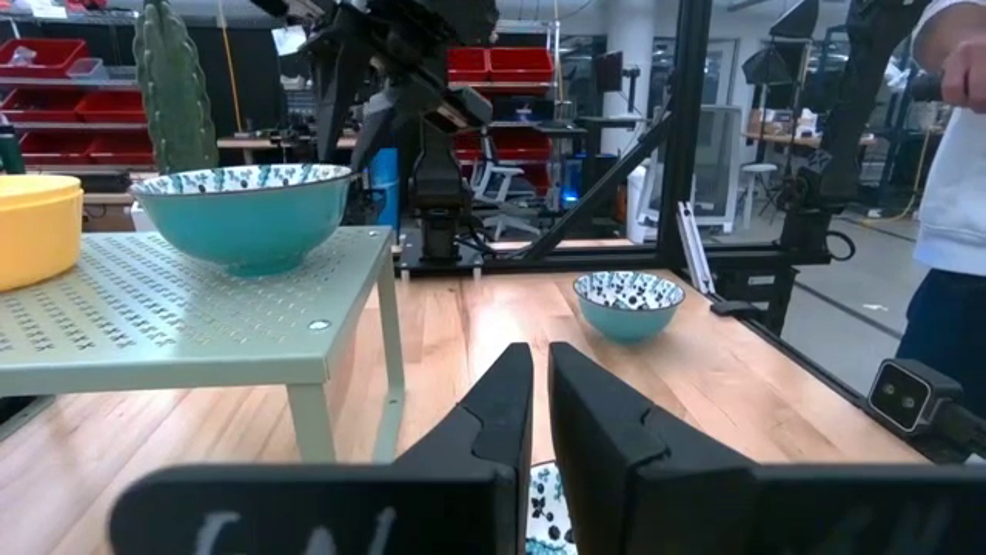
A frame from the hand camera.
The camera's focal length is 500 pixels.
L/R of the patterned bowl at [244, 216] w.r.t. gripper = left
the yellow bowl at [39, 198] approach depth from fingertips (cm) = 17.5
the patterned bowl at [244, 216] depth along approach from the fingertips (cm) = 15.3
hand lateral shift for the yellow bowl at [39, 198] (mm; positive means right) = -265
